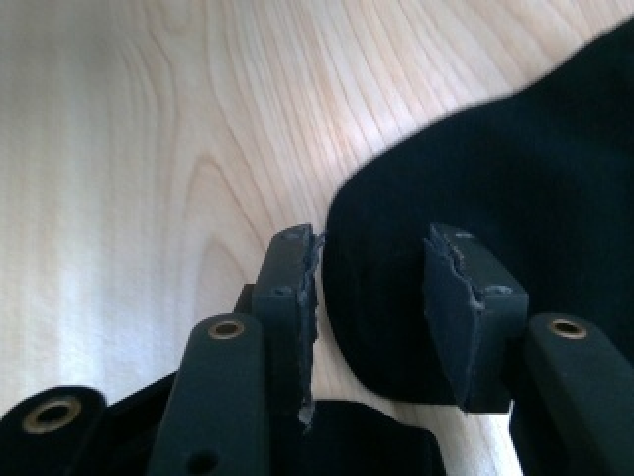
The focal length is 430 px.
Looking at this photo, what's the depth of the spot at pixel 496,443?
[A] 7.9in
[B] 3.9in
B
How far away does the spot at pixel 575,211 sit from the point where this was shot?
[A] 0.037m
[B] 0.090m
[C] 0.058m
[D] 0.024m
B
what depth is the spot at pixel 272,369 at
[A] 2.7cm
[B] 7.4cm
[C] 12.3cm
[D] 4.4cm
B
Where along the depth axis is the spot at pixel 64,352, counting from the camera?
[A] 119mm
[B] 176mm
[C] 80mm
A
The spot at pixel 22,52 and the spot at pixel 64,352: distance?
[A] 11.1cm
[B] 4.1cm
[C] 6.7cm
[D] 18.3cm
A
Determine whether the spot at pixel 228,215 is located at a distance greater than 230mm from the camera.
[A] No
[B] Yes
A
